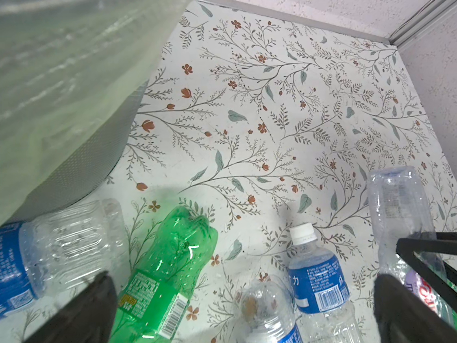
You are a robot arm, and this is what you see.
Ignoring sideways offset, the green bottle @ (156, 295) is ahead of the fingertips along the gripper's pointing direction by 0.087 metres.
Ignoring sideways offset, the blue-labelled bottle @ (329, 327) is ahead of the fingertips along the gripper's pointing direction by 0.110 metres.
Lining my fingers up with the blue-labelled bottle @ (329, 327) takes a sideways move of 0.082 metres to the right.
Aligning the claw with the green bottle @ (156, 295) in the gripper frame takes 0.082 metres to the left and 0.131 metres down.
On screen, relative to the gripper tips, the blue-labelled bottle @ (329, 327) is lower.
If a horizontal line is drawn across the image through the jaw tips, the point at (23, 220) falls above it.
